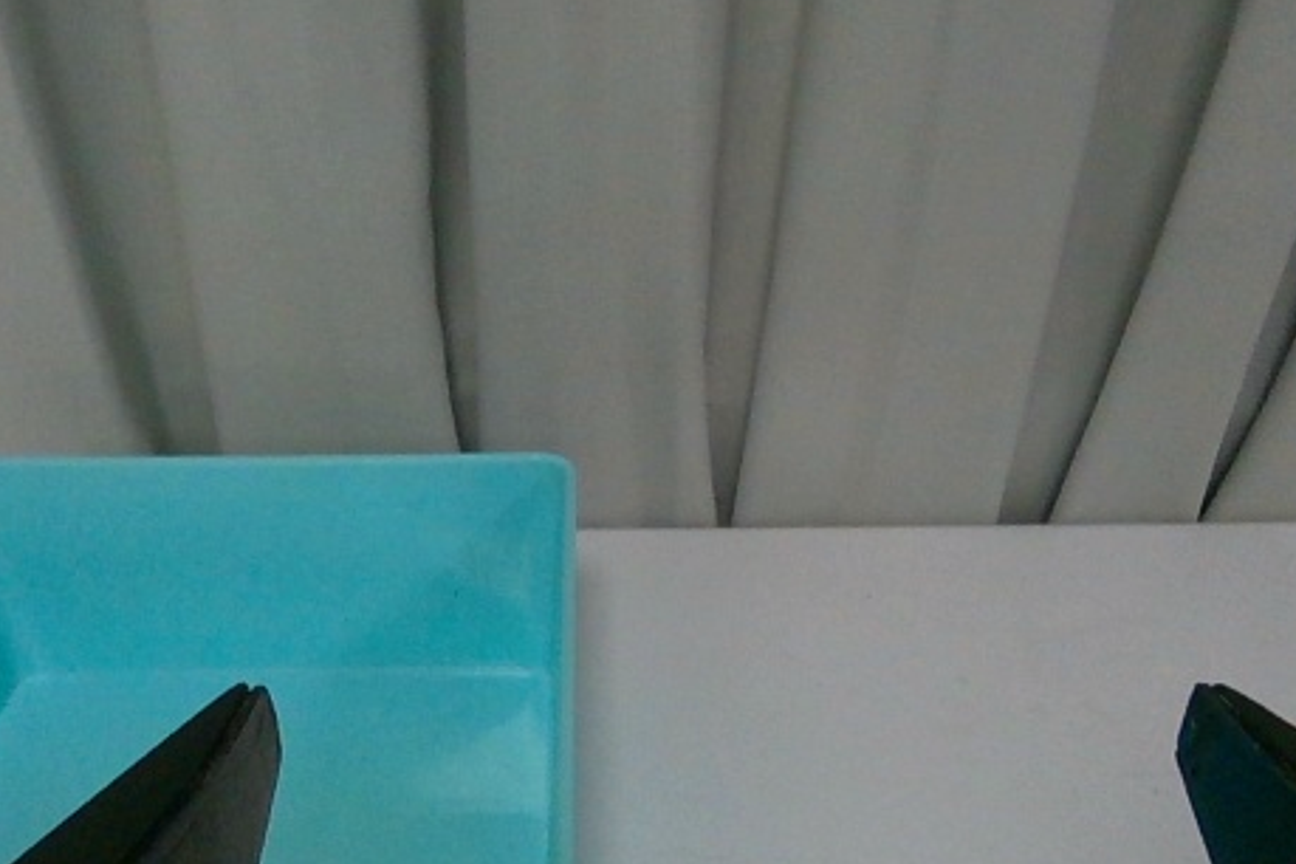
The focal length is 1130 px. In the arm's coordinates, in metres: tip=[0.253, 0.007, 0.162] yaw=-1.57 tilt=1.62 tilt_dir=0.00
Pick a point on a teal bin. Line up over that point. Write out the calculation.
Teal bin: pixel (40, 611)
Spot straight below the gripper: below the picture
Offset right in the picture ≈ -0.231 m
Offset up in the picture ≈ 0.293 m
Picture right, in the arm's axes = (cos(yaw), sin(yaw)) = (cos(-1.57), sin(-1.57)) = (0.001, -1.000)
Picture up, in the arm's axes = (-sin(yaw), cos(yaw)) = (1.000, 0.001)
Move = offset right * picture right + offset up * picture up = -0.231 * (0.001, -1.000) + 0.293 * (1.000, 0.001) = (0.293, 0.231) m
New position = tip + move = (0.253, 0.007) + (0.293, 0.231) = (0.546, 0.238) m
Length of the move = sqrt(0.293^2 + 0.231^2) = 0.373 m
Already lined up (within 0.02 m)? 0.373 >= 0.02, so no
